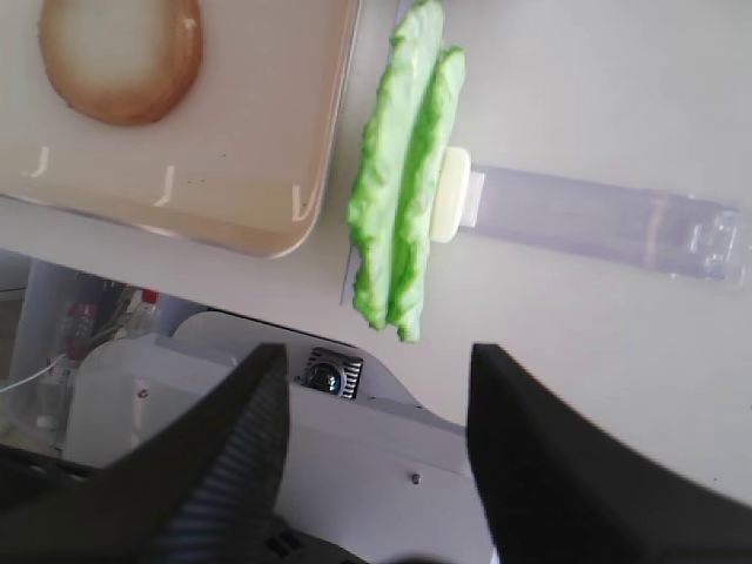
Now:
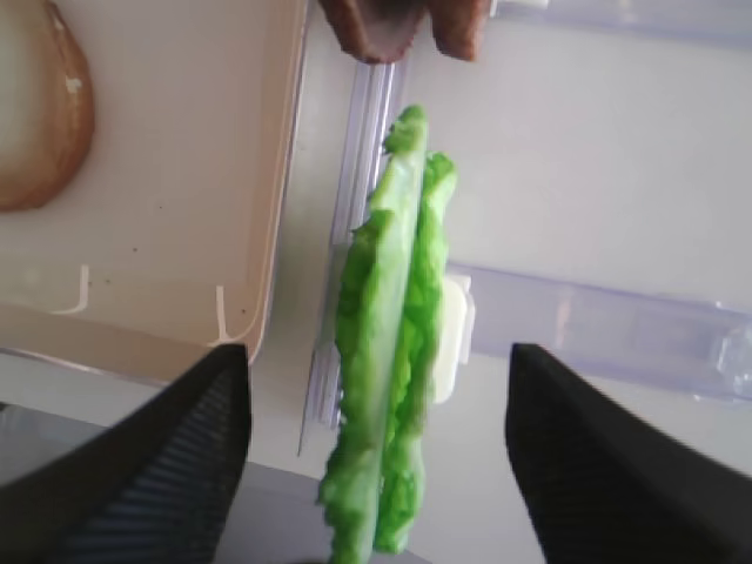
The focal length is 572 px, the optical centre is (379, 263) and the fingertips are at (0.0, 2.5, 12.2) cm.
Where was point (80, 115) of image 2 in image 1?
[192, 46]
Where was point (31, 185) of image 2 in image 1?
[152, 98]
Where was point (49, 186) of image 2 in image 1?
[166, 100]
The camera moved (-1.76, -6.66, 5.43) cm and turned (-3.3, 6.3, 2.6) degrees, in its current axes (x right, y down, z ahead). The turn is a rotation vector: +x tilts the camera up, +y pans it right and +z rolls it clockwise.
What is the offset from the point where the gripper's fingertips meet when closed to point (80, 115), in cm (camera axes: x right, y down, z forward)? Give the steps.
In image 1: (192, 46)
Lens distortion: small
Without the rotation = (192, 46) rotated by (3.3, -6.3, -2.6) degrees = (103, 7)
Disparity in y = 7 - 115 = -108 px
Pixels from centre = 7 - 263 = -256 px
Depth = (focal length · move down - pixels from centre · move ahead) / disparity = (572 · (-6.66) - (-256) · 5.43) / (-108) = (-3809.52 - (-1390.08)) / (-108) = -2419.44 / (-108) = 22.4 cm
Right of the camera = (x - centre x) · depth / focal length = (80 - 379) · 22.4 / 572 = -11.7 cm
Down from the camera = (y - centre y) · depth / focal length = (115 - 263) · 22.4 / 572 = -5.8 cm
From the fingertips = (right, down, depth) - fingertips = (-11.7, -5.8, 22.4) - (0.0, 2.5, 12.2) = (-11.7, -8.3, 10.2) cm
Would closing now pinch that exact spot? no
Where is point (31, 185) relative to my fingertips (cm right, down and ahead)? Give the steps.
In image 1: (152, 98)
Lens distortion: small
Without the rotation = (152, 98) rotated by (3.3, -6.3, -2.6) degrees = (62, 65)
Disparity in y = 65 - 185 = -120 px
Pixels from centre = 65 - 263 = -198 px
Depth = (focal length · move down - pixels from centre · move ahead) / disparity = (572 · (-6.66) - (-198) · 5.43) / (-120) = (-3809.52 - (-1075.14)) / (-120) = -2734.38 / (-120) = 22.8 cm
Right of the camera ≈ -13.7 cm
Down from the camera ≈ -3.1 cm
From the fingertips = (right, down, depth) - fingertips = (-13.7, -3.1, 22.8) - (0.0, 2.5, 12.2) = (-13.7, -5.6, 10.6) cm
Would closing now pinch that exact spot? no
